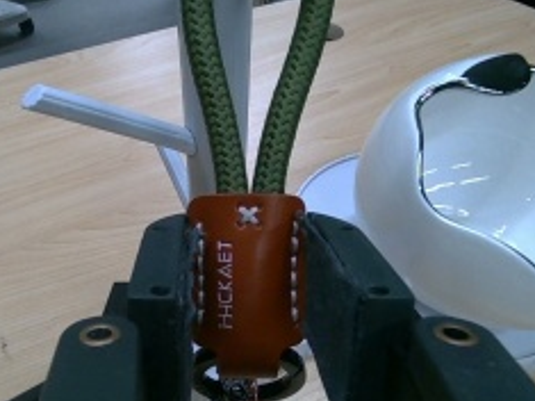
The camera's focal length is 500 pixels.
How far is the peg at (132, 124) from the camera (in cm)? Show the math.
Physical size ~ 4.6 cm
Opposite edges: (25, 94), (194, 142)
Size in the image = sqrt((194 - 25)**2 + (142 - 94)**2) = 176 px
Distance = focal length * physical size / size in the image = 500 * 4.6 / 176 = 13.1 cm
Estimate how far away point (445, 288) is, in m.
0.209
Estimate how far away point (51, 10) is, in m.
2.133
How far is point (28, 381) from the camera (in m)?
0.244
